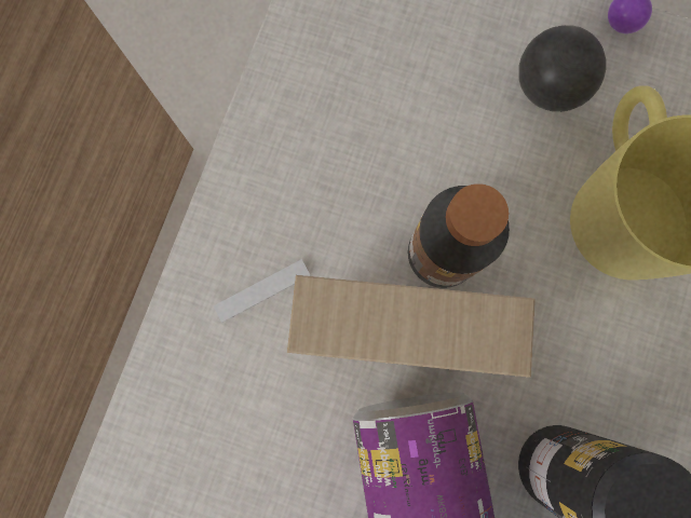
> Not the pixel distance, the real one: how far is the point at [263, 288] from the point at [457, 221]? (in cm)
16.4
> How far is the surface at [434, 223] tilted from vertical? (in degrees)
26
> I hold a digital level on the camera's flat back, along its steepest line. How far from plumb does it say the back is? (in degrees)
81
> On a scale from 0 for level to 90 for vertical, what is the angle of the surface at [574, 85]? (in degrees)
48
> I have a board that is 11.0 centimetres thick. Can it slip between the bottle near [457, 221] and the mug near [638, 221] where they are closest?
no
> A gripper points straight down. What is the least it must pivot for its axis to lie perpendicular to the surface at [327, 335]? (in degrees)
0
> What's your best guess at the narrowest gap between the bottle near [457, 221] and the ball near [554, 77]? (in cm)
9.3
